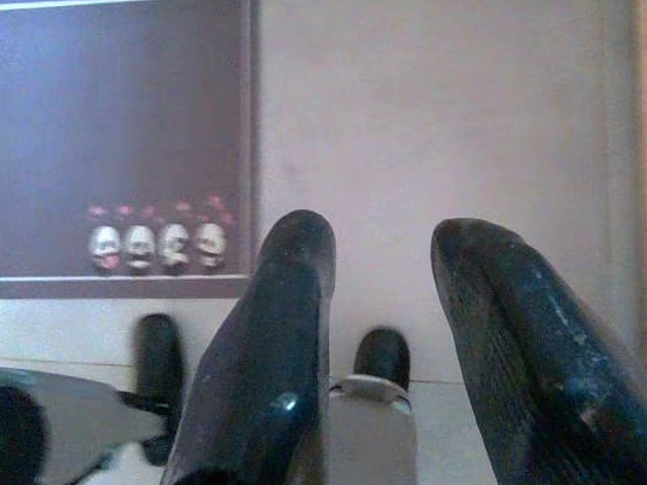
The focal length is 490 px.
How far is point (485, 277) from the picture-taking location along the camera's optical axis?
0.07 meters

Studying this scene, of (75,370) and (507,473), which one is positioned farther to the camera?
(75,370)

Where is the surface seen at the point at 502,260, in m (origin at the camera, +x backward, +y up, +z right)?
(-0.073, -0.003, 0.027)

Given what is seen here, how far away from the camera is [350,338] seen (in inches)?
25.00

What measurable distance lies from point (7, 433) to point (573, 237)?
0.61 metres

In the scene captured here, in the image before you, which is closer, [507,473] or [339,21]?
[507,473]

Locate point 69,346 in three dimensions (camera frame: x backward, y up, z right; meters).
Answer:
(-0.672, -0.140, -0.342)

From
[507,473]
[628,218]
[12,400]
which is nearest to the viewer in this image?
[507,473]

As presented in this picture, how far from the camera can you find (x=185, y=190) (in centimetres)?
65.9

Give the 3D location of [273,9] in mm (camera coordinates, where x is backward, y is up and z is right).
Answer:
(-651, 316, -67)

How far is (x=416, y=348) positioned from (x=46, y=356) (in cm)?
49.5

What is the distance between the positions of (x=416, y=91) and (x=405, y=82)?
0.72 inches

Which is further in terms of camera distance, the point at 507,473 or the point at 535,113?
the point at 535,113

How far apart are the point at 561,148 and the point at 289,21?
0.39 meters

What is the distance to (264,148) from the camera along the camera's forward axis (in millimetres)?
649

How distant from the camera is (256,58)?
2.142 feet

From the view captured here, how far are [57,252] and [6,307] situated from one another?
103mm

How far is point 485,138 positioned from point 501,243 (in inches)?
23.21

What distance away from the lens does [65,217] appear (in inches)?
26.60

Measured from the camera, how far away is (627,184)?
23.71 inches

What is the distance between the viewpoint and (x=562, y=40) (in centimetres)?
61.5

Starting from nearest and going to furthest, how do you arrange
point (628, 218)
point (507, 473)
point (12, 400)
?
1. point (507, 473)
2. point (12, 400)
3. point (628, 218)

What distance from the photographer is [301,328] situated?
63 mm
